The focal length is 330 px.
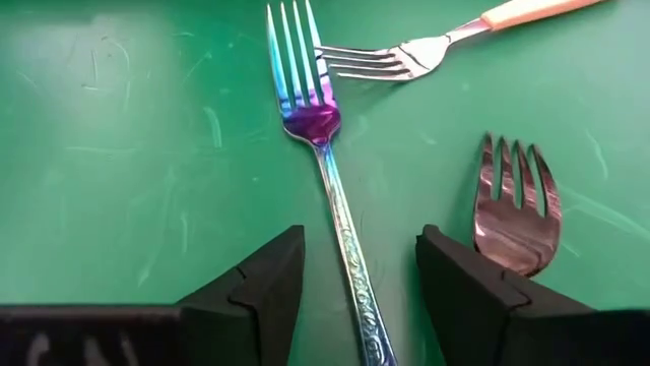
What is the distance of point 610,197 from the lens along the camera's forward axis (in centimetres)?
11.4

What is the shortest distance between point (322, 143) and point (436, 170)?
1.66 inches

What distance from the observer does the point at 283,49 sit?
0.143m

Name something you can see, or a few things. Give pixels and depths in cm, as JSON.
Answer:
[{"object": "iridescent blue-rainbow fork", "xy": [324, 167], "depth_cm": 11.6}, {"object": "cream-handled fork", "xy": [446, 41], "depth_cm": 14.6}]

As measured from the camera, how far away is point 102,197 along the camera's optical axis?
11.2 centimetres

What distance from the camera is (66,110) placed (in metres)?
0.131

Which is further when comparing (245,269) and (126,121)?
(126,121)

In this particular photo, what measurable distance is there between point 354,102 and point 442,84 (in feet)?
0.127

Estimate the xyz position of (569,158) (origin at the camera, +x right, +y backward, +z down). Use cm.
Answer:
(9.0, -12.2, -1.0)

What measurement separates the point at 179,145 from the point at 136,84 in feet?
0.132

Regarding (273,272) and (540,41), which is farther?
(540,41)

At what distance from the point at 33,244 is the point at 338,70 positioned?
4.91 inches

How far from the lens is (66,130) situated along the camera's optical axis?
126 mm

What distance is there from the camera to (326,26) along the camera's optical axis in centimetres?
15.4

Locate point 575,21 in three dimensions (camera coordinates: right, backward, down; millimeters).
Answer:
(121, -160, -80)

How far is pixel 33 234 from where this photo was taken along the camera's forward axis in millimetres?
105

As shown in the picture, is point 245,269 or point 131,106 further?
point 131,106

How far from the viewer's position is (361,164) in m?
0.120
